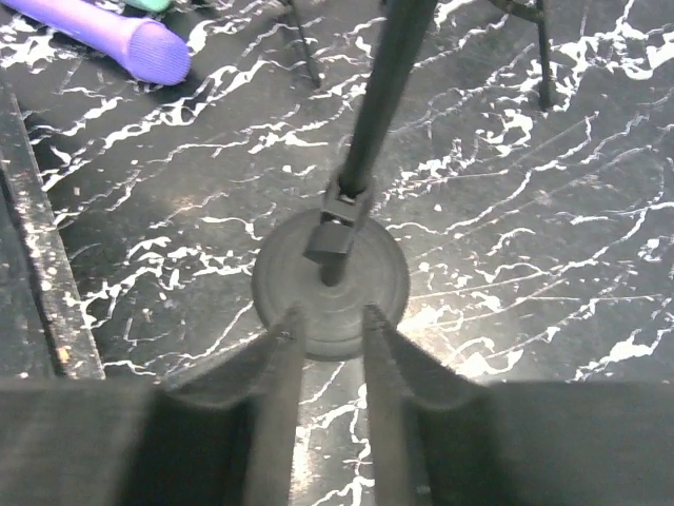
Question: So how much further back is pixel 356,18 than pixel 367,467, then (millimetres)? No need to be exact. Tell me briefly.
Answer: 84mm farther.

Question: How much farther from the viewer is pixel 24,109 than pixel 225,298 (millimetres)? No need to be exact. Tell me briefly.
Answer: Pixel 24,109 is 51mm farther back.

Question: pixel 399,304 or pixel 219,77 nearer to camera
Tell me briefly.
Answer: Pixel 399,304 is closer.

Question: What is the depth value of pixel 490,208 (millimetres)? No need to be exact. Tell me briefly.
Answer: Depth: 324mm.

